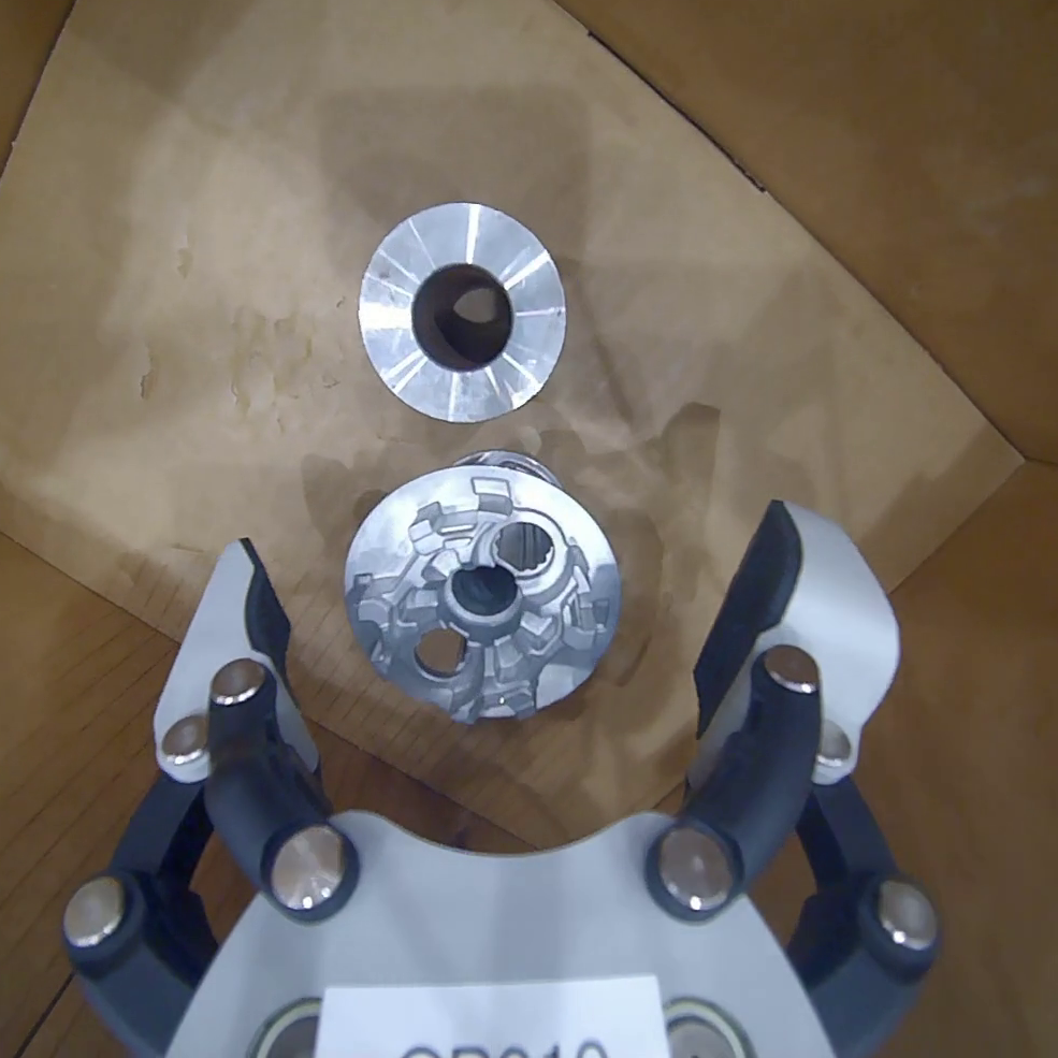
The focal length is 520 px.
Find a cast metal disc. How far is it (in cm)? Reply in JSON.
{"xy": [480, 613], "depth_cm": 10.5}
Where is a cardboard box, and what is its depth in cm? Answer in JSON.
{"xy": [930, 140], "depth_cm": 7.3}
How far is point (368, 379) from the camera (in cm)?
14.8
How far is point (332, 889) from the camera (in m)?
0.055
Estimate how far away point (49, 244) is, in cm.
13.8
